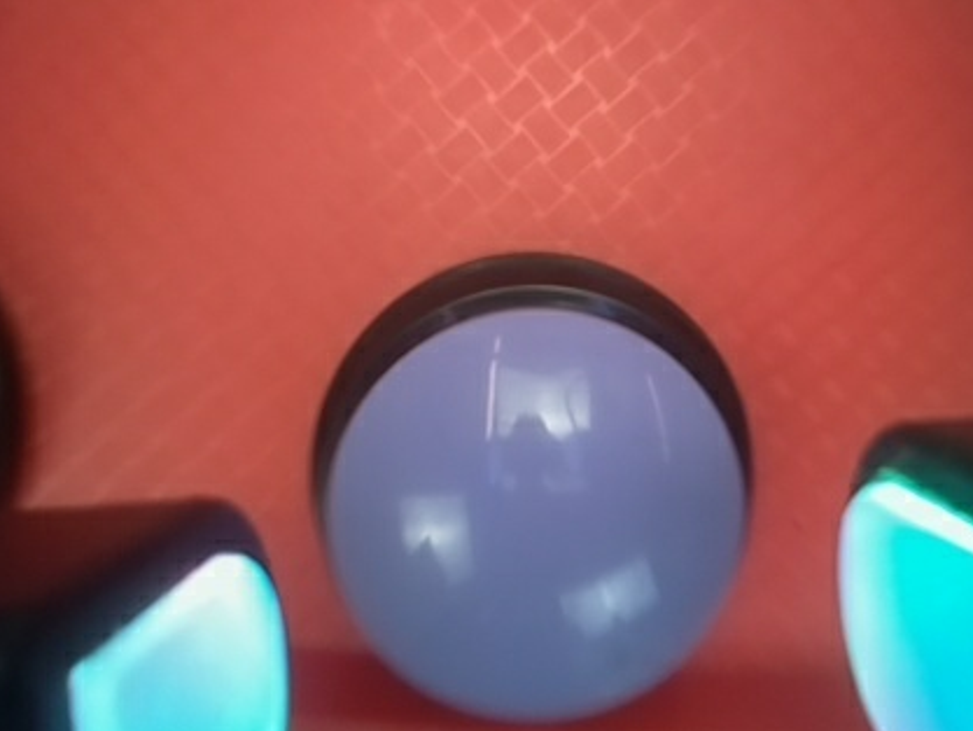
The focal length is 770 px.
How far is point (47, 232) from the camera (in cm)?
15.2
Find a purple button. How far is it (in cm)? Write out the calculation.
Position in the image: (530, 470)
Edges: (533, 258), (533, 720)
Size in pixels = 720 − 258 = 462 px
Real size ≈ 8.0 cm
Distance = focal length × real size ÷ size in pixels = 770 × 8.0 ÷ 462 = 13.3 cm
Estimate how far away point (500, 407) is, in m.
0.12
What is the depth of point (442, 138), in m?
0.16
